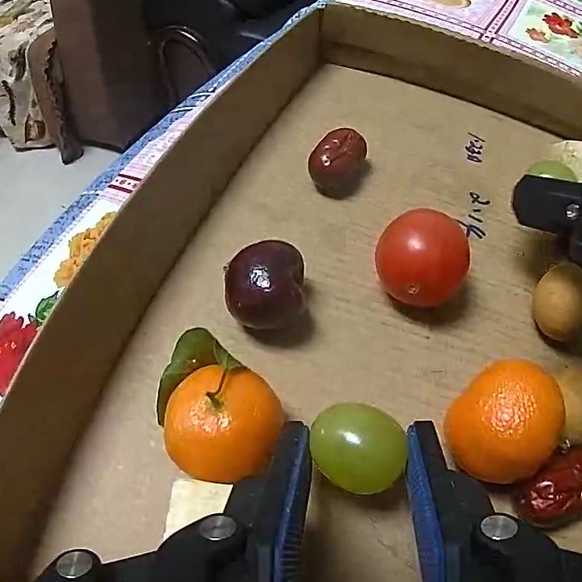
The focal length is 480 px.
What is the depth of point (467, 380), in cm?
15.8
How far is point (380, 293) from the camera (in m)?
0.173
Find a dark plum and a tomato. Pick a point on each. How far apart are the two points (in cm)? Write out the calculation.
Dark plum: pixel (264, 284), depth: about 14.5 cm
Tomato: pixel (422, 258), depth: about 15.0 cm
Difference across the image: about 4.9 cm
Depth difference = 15.0 - 14.5 = 0.5 cm
Distance = sqrt(difference across the image^2 + depth difference^2) = sqrt(4.9^2 + 0.5^2) = 4.9 cm
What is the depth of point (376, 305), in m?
0.170
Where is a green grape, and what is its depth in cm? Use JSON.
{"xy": [359, 446], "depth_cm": 11.6}
